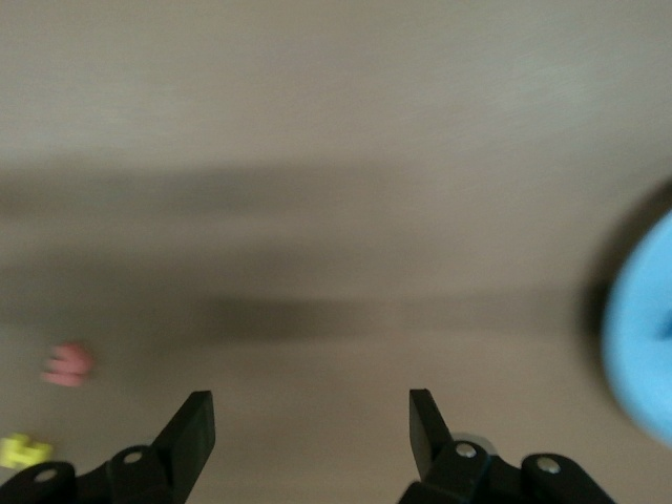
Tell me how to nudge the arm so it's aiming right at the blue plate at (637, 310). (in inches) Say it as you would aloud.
right eight inches, then up one inch
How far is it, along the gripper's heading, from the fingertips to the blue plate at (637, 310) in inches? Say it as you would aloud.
three inches
